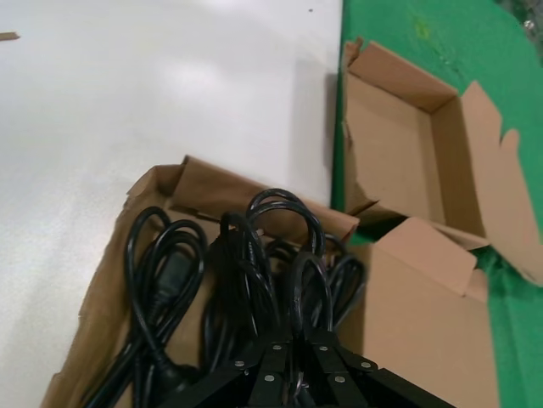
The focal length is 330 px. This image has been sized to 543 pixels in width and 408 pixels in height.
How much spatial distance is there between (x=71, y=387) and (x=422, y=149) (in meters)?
0.495

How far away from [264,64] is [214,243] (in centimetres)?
25.4

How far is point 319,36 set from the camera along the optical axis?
1.638ft

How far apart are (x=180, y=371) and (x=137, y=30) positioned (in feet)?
1.155

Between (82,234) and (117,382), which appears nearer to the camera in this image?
(117,382)

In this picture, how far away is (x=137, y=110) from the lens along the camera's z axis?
33.3 cm

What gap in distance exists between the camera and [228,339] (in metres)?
0.266

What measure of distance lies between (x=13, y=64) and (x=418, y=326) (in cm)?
47.2

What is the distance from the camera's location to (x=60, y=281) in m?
0.252

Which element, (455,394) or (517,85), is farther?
(517,85)

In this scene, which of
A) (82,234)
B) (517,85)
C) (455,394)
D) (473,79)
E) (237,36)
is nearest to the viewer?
(82,234)

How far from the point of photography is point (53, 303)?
9.65 inches

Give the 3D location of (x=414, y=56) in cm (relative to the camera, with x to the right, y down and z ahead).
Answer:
(25.0, -26.5, 58.5)

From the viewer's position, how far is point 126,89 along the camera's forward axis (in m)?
0.336

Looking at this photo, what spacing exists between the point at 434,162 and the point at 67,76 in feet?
1.577

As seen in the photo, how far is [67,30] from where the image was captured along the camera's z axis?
33.4 cm

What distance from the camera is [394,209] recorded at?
0.347 m

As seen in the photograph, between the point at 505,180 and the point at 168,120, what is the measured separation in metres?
0.539

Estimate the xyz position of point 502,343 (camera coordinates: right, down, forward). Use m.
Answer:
(0.293, 0.176, 0.419)

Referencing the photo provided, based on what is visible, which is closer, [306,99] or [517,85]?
[306,99]

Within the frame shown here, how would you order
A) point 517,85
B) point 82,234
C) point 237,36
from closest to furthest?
point 82,234 < point 237,36 < point 517,85

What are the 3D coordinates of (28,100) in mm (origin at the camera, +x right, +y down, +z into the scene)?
(-218, -93, 292)

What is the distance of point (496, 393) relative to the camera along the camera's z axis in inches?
14.98
